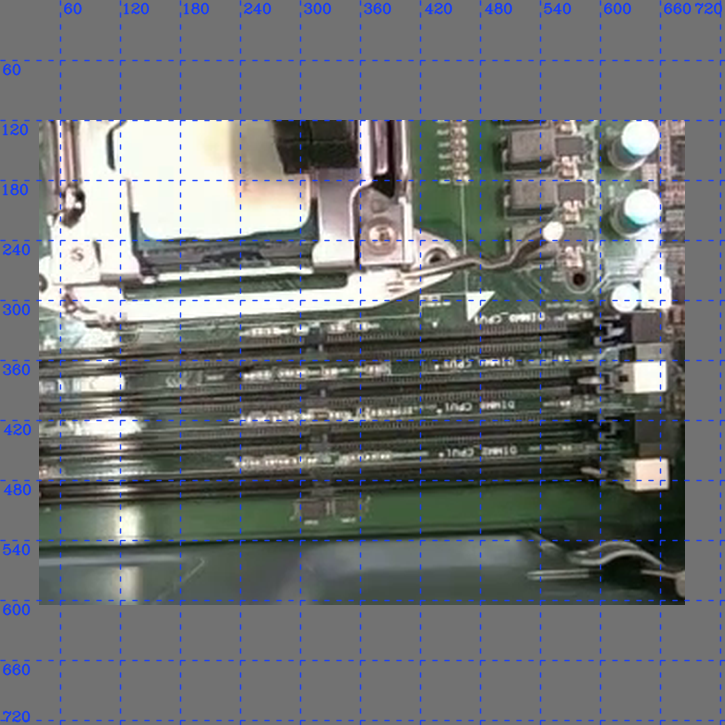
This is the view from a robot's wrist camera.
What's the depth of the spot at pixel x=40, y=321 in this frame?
18.2 cm
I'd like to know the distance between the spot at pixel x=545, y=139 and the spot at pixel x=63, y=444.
12.9 cm
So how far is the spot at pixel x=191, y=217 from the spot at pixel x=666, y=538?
12.5 cm
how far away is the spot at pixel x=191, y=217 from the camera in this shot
17.3 cm
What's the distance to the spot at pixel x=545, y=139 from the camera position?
17.1 cm
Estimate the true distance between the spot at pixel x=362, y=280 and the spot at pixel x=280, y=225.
2.2 cm
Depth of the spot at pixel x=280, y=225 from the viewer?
17.2 cm
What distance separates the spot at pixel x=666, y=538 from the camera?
16.1 cm
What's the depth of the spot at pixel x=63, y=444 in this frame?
17.8 cm
